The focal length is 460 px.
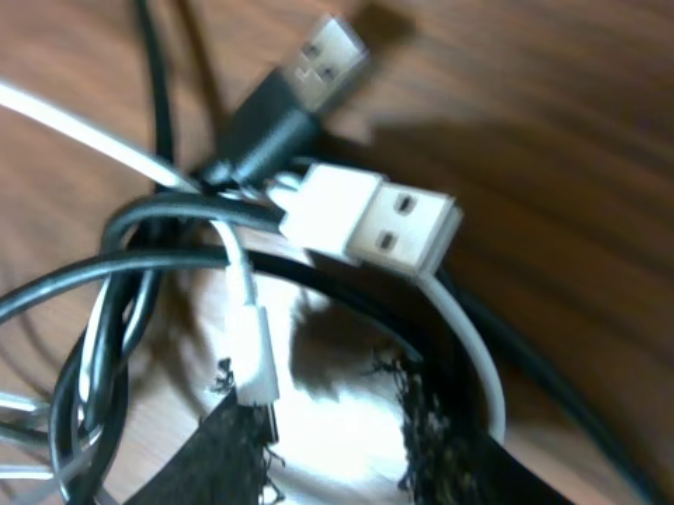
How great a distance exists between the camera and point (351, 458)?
11.0cm

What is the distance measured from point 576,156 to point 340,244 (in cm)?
4.3

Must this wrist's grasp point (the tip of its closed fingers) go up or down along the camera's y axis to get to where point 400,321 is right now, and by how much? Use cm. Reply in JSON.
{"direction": "up", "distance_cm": 2.0}

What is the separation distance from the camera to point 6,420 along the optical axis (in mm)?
145

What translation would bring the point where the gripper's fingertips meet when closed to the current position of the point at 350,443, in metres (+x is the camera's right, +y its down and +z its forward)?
(0.007, 0.012, 0.015)

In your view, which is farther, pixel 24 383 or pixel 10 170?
pixel 24 383

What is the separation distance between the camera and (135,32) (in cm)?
9.7

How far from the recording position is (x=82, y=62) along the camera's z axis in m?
0.103

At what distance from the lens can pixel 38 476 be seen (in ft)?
0.471

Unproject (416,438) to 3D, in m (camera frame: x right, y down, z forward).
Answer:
(0.013, 0.031, 0.077)

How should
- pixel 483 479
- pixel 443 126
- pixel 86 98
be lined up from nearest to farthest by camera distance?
pixel 483 479 < pixel 443 126 < pixel 86 98

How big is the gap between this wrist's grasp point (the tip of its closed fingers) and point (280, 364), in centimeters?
1.8

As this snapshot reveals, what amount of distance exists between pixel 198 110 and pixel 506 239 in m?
0.068

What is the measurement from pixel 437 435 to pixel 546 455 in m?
0.036

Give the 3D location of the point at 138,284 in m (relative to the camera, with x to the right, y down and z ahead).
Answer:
(-0.046, 0.007, 0.103)

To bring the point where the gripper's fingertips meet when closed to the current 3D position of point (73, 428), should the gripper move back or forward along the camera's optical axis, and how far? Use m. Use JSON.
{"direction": "forward", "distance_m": 0.018}

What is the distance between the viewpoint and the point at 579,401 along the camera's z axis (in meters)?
0.088

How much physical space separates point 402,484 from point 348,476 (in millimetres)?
13

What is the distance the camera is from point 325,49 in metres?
0.083

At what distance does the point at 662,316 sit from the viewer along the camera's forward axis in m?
0.081

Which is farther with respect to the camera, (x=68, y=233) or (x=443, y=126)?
(x=68, y=233)

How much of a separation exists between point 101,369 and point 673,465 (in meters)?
0.120

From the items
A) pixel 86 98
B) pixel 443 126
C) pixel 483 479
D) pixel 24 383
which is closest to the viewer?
pixel 483 479

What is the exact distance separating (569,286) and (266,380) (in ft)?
0.191

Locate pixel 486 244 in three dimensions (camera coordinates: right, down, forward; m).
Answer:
(0.028, -0.001, 0.087)

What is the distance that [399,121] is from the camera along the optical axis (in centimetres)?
8.5

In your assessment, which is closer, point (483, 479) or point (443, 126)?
point (483, 479)
